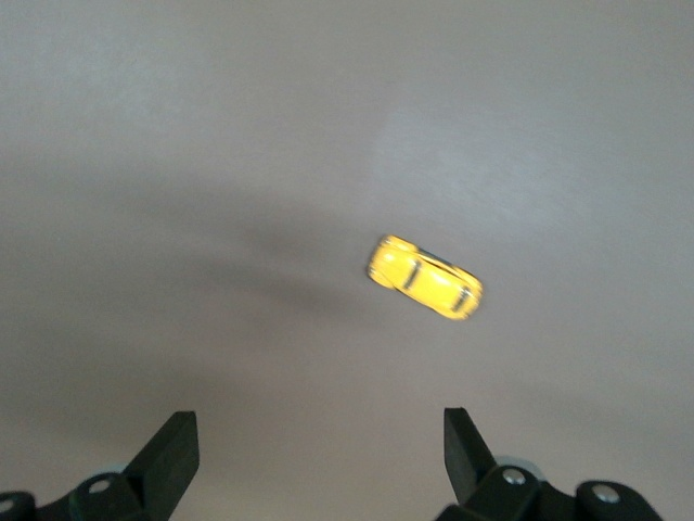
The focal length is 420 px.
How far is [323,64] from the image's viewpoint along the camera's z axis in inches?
14.68

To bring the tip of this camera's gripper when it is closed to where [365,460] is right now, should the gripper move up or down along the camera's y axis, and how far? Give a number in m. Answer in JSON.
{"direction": "down", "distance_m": 0.148}

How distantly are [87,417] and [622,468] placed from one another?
1.842ft

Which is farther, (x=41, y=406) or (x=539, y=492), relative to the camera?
(x=41, y=406)

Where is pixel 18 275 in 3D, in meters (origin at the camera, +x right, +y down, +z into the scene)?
(-0.343, 0.013, 0.431)

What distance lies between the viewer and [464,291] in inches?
14.89

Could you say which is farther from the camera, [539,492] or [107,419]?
[107,419]

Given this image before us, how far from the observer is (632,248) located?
38.1cm

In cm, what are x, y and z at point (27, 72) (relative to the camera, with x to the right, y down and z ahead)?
(-30.5, -18.0, 39.4)

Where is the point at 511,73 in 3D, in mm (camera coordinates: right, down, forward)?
(140, -164, 362)

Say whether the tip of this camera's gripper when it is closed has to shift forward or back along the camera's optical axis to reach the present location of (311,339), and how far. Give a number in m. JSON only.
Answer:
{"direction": "forward", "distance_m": 0.259}

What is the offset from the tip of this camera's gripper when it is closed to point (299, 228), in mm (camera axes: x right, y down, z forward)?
(-37, -92, 239)

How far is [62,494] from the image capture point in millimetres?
463

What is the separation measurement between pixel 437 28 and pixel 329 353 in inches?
12.45

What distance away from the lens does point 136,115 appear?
394 mm

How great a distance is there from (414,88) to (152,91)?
0.243 m

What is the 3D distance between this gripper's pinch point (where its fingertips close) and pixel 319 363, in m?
0.267

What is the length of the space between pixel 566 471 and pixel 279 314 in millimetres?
333

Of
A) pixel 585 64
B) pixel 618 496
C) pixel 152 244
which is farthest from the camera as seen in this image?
pixel 152 244

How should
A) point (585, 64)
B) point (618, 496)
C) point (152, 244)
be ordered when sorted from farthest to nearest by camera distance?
point (152, 244)
point (585, 64)
point (618, 496)

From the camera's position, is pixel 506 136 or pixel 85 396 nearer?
pixel 506 136

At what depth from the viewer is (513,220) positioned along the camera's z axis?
390 mm

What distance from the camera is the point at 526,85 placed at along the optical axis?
363 mm

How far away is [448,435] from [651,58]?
38.2 cm

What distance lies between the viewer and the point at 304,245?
406mm

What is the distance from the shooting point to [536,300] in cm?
39.4

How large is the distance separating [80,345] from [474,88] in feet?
1.532
